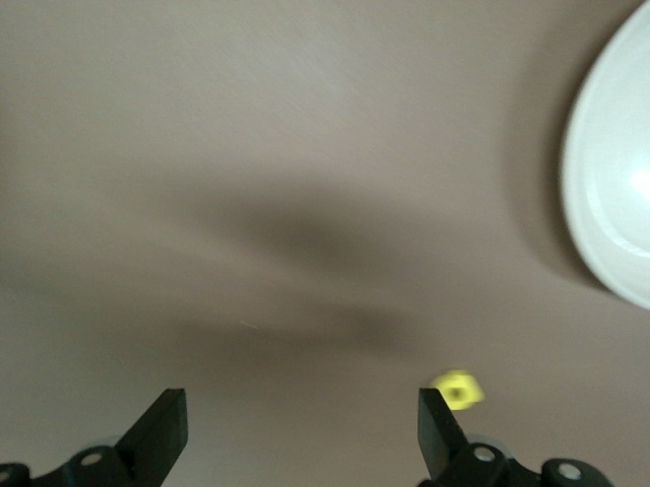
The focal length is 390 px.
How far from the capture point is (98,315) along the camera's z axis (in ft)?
0.796

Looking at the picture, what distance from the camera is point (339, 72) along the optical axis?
8.45 inches

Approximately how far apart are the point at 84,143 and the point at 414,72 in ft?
0.614

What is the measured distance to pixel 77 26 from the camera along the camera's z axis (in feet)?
0.662

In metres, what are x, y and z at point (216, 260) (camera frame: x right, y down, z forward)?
(-0.067, 0.008, 0.238)

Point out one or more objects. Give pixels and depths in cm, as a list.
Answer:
- pale plate (609, 194): 23.4 cm

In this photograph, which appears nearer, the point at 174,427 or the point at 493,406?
the point at 174,427

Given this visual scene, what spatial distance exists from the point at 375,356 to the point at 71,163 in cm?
21.7

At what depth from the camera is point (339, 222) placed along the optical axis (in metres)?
0.237

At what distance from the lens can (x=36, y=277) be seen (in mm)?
234

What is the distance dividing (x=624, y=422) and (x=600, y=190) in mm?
183

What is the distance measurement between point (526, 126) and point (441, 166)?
0.055 m

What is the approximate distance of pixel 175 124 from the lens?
0.711ft

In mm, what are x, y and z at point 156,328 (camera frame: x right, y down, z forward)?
(-108, 51, 247)

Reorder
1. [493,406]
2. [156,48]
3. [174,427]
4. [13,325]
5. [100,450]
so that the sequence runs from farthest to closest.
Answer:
[493,406], [13,325], [156,48], [174,427], [100,450]

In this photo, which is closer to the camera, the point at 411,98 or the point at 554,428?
the point at 411,98

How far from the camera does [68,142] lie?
8.49 inches

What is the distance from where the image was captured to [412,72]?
0.712 ft
